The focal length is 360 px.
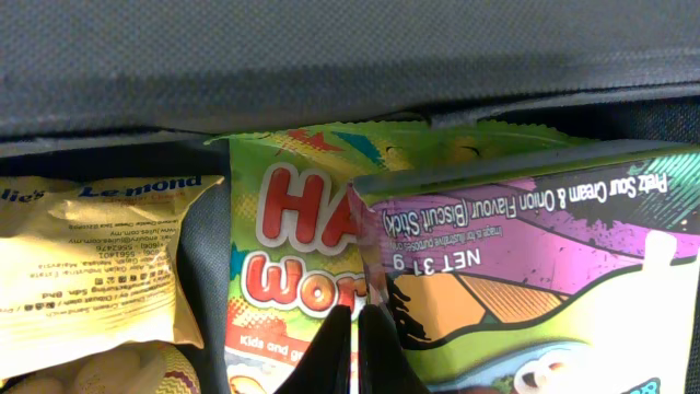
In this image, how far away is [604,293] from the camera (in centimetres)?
7.4

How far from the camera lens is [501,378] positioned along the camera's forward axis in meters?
0.075

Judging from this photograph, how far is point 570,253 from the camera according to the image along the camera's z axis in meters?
0.072

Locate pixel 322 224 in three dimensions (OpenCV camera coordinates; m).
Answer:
(-0.010, 0.008, 0.110)

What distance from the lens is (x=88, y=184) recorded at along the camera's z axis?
0.098 meters

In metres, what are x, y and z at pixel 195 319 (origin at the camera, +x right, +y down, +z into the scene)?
(-0.052, 0.040, 0.117)

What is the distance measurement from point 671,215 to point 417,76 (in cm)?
6.2

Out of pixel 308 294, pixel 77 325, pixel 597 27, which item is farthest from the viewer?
pixel 308 294

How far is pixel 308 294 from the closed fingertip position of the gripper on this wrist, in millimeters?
19

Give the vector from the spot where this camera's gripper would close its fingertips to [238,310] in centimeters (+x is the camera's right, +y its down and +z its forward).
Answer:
(-3.4, 0.1, 1.5)

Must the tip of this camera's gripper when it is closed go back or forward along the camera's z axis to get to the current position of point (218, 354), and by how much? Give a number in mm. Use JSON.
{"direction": "forward", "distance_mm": 26}

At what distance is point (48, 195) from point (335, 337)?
8.0cm

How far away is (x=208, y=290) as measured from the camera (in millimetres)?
117

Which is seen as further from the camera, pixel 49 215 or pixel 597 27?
pixel 49 215

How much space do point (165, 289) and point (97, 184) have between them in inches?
1.38

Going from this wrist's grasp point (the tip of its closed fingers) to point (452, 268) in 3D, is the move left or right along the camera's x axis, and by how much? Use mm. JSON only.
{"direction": "right", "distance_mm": 21}

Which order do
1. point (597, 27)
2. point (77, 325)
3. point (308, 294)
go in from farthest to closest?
point (308, 294) → point (77, 325) → point (597, 27)

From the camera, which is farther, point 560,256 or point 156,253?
point 156,253

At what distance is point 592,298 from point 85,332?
0.115m

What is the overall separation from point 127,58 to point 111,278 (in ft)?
0.204

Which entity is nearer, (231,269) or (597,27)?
(597,27)

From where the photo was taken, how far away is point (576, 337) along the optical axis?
0.246ft

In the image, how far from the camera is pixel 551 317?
0.074 metres

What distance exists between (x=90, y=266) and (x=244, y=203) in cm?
4.2

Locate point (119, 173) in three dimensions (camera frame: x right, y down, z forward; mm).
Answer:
(-71, -7, 107)

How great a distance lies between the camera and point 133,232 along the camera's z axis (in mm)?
91

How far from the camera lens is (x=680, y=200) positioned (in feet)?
0.237
